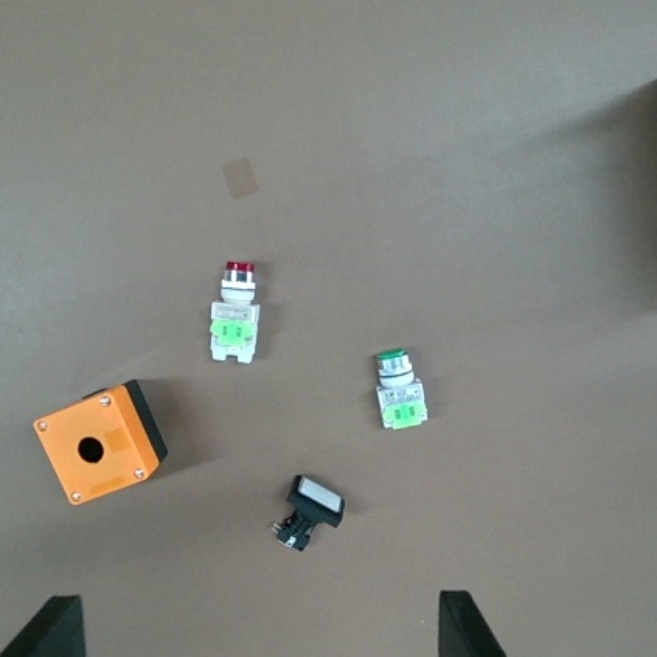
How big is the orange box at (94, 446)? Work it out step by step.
True span ~ 8.6 cm
Endpoints: (54, 466), (152, 420)
Span in pixels = sqrt((152 - 54)**2 + (466 - 420)**2) = 108 px
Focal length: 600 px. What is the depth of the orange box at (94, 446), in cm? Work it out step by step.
Distance from the camera = focal length * true span / span in pixels = 600 * 8.6 / 108 = 47.8 cm
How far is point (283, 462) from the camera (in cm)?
54.0
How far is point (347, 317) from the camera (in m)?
0.51
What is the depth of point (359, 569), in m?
0.56
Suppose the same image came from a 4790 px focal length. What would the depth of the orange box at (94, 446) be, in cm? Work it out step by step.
Distance from the camera = focal length * true span / span in pixels = 4790 * 8.6 / 108 = 381.4 cm
